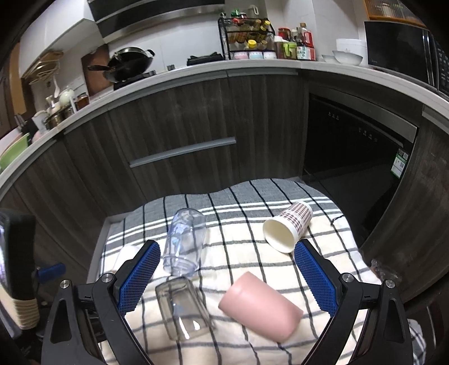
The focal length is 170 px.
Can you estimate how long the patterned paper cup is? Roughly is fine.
The longest visible dimension of the patterned paper cup is 4 inches.
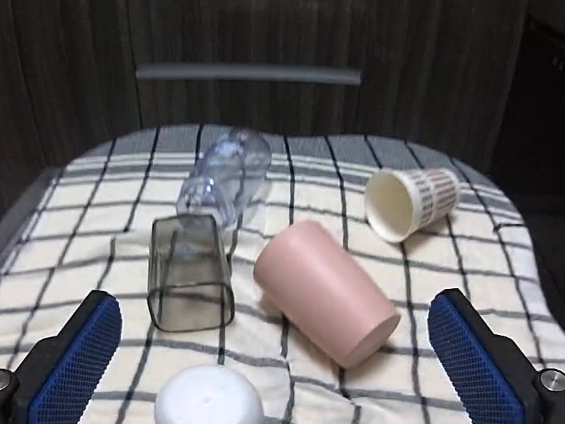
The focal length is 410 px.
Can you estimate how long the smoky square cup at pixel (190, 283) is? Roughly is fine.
The longest visible dimension of the smoky square cup at pixel (190, 283) is 4 inches.
